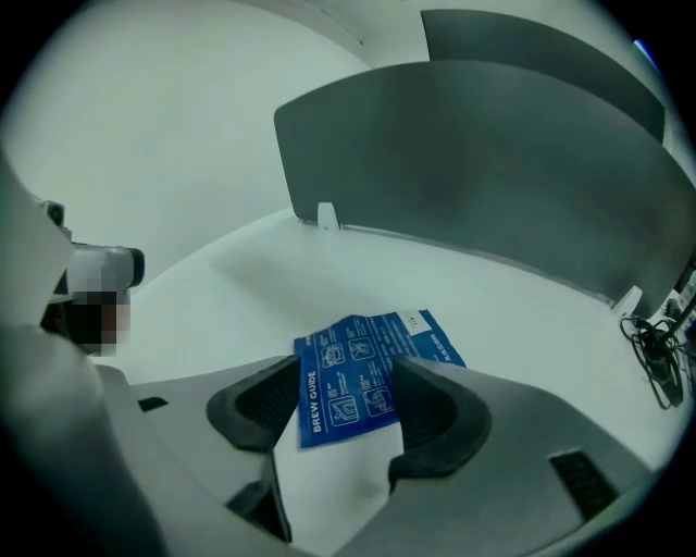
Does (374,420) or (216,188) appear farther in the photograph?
(216,188)

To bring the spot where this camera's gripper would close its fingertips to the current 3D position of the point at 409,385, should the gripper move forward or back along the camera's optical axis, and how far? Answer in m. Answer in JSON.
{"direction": "back", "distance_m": 0.021}

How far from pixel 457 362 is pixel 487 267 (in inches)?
6.39

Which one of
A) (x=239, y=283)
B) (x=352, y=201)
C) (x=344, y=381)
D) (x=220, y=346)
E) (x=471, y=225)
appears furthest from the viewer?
(x=352, y=201)

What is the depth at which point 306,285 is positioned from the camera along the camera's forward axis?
193 mm

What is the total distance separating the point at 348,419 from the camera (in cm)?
7.8

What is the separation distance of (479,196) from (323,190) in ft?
0.789

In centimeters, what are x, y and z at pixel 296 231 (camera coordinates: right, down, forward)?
(-11.0, -9.5, 34.0)

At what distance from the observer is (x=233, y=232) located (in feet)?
1.346

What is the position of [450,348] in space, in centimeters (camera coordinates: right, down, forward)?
(8.0, 5.7, 10.9)

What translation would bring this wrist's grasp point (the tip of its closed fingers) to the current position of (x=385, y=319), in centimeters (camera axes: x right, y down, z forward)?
(4.0, -1.4, 3.2)

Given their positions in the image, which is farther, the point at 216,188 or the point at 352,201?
the point at 216,188

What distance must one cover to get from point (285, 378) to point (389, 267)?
168 millimetres

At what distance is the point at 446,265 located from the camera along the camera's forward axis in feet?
0.647

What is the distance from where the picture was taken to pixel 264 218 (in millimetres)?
475

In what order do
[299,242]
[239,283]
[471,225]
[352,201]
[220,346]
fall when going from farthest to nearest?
[299,242]
[352,201]
[239,283]
[471,225]
[220,346]

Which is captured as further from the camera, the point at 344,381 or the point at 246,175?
the point at 246,175

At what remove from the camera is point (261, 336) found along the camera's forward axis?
13.8cm

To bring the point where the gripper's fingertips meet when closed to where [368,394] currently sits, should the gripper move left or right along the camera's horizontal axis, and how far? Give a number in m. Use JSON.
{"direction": "right", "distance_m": 0.020}

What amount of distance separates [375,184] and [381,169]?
0.077 feet

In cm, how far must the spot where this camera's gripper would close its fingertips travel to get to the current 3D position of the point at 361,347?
2.1

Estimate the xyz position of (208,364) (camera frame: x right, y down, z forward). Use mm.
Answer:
(-127, 82, 112)

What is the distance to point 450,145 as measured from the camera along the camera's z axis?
0.141m

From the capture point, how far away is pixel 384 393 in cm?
10.0

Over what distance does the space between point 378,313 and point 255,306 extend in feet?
0.445

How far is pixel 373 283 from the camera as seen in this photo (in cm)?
18.5

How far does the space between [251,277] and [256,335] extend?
0.106 m
